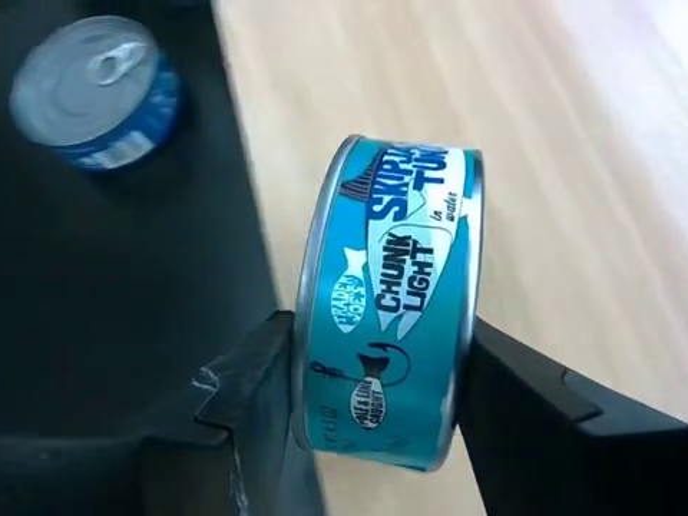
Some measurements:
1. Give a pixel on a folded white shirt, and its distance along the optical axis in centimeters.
no folded white shirt in view
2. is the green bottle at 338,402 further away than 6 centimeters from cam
no green bottle in view
3. How much distance separates the camera from the point at 264,485? [centimeters]
7.6
4. Is a blue-labelled tuna can in the frame?
yes
